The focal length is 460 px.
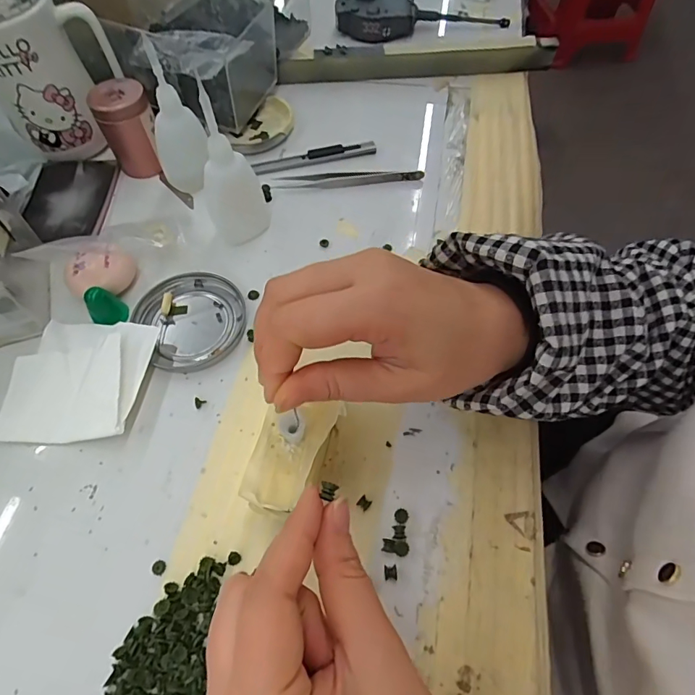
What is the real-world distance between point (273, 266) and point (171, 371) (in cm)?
10.9

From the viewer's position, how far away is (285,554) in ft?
0.52

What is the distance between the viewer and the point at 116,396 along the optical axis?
28.0 cm

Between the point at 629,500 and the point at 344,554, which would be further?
the point at 629,500

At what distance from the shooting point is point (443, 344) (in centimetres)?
19.4

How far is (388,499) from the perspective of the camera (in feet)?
0.86

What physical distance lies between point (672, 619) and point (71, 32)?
0.56 metres

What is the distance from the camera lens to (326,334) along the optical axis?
0.18 meters

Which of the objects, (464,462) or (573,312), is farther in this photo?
(464,462)

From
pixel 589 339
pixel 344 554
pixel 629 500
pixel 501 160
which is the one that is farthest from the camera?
pixel 501 160

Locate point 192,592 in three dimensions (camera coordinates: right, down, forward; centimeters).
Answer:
(-8.1, 12.8, 23.5)

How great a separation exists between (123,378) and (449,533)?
218 mm

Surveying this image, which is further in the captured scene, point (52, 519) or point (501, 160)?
point (501, 160)

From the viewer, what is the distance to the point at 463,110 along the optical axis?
0.44 meters

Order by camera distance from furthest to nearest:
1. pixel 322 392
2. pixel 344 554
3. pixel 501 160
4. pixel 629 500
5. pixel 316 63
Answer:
pixel 316 63 > pixel 501 160 > pixel 629 500 > pixel 322 392 > pixel 344 554

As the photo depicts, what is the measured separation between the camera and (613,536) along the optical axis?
30.1cm

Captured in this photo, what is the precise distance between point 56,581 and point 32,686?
1.82 inches

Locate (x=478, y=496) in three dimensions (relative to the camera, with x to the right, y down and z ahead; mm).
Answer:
(76, 86, 264)

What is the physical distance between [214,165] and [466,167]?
0.21m

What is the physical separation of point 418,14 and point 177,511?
54.8 centimetres

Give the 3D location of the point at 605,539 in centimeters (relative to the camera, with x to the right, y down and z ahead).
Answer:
(16.9, 12.6, 30.0)

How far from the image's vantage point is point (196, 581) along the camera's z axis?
23.8cm

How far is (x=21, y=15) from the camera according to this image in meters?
0.33
